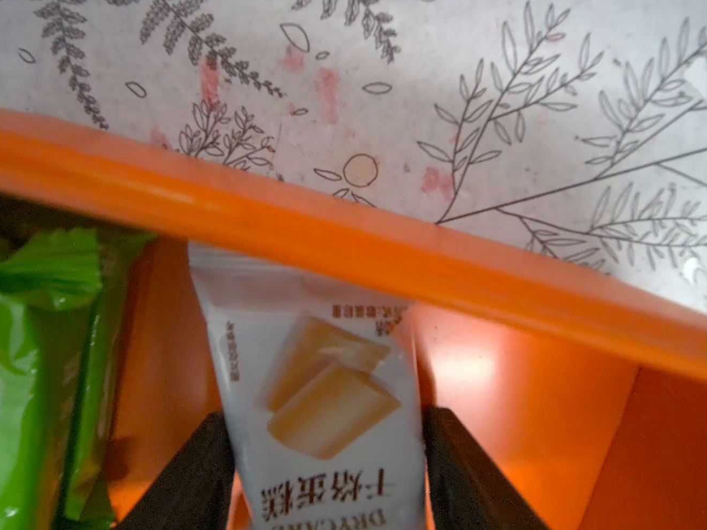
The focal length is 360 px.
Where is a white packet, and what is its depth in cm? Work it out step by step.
Position in the image: (312, 346)
Endpoints: (221, 401), (415, 379)
Size in the image = sqrt((415 - 221)^2 + (401 - 379)^2) = 195 px
Actual size ≈ 4.2 cm
Distance = focal length * actual size / size in the image = 360 * 4.2 / 195 = 7.8 cm
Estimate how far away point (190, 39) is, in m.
0.086
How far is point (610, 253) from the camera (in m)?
0.097
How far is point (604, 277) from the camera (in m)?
0.095
